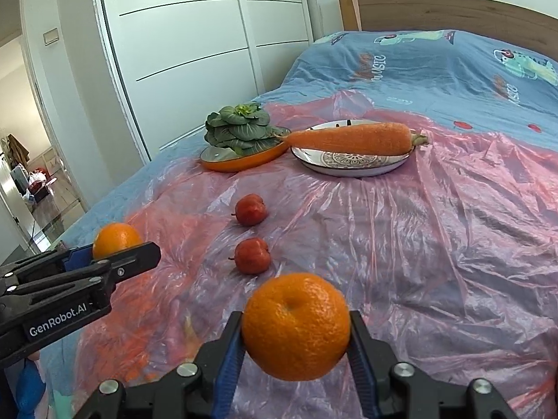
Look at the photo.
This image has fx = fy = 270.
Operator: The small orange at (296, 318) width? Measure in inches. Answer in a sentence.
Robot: It measures about 1.6 inches.
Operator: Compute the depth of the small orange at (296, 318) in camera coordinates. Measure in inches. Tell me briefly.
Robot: Approximately 3.7 inches.
